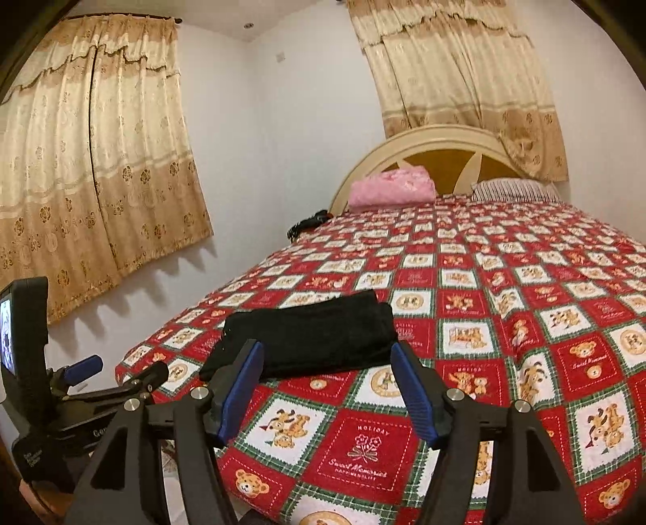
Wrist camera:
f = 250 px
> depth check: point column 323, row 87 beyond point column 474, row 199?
Yes
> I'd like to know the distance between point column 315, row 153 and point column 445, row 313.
Approx. 1.92 m
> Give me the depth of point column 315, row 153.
Approx. 1.91 m
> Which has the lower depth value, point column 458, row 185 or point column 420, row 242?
Point column 420, row 242
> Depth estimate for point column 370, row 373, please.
Approx. 0.29 m
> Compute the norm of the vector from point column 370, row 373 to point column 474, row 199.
Approx. 1.40 m
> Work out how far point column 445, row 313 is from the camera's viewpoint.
Approx. 0.37 m
